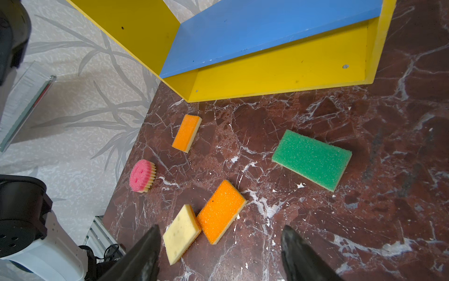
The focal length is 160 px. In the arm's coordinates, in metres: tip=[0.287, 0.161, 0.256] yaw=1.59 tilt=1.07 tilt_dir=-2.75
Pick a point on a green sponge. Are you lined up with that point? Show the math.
Green sponge: pixel (318, 160)
Going straight down, the gripper lands at: (298, 232)
Gap right in the picture ≈ 0.060 m
Gap up in the picture ≈ 0.106 m
Picture right, in the arm's axes = (cos(yaw), sin(yaw)) = (cos(1.59), sin(1.59)) = (-0.019, 1.000)
Picture up, in the arm's axes = (-sin(yaw), cos(yaw)) = (-1.000, -0.019)
Move = gap right × picture right + gap up × picture up = 0.060 × (-0.019, 1.000) + 0.106 × (-1.000, -0.019) = (-0.107, 0.058) m
New position = tip + move = (0.287, 0.161) + (-0.107, 0.058) = (0.180, 0.219) m
Distance to move = √((-0.107)² + 0.058²) = 0.122 m
Lined up (within 0.02 m)? 0.122 ≥ 0.02, so no
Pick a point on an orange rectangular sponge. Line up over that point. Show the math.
Orange rectangular sponge: pixel (226, 203)
Going straight down, the gripper lands at: (298, 232)
Gap right in the picture ≈ -0.132 m
Gap up in the picture ≈ 0.053 m
Picture right, in the arm's axes = (cos(yaw), sin(yaw)) = (cos(1.59), sin(1.59)) = (-0.019, 1.000)
Picture up, in the arm's axes = (-sin(yaw), cos(yaw)) = (-1.000, -0.019)
Move = gap right × picture right + gap up × picture up = -0.132 × (-0.019, 1.000) + 0.053 × (-1.000, -0.019) = (-0.050, -0.133) m
New position = tip + move = (0.287, 0.161) + (-0.050, -0.133) = (0.237, 0.028) m
Distance to move = √((-0.050)² + (-0.133)²) = 0.142 m
Already lined up (within 0.02 m)? 0.142 ≥ 0.02, so no
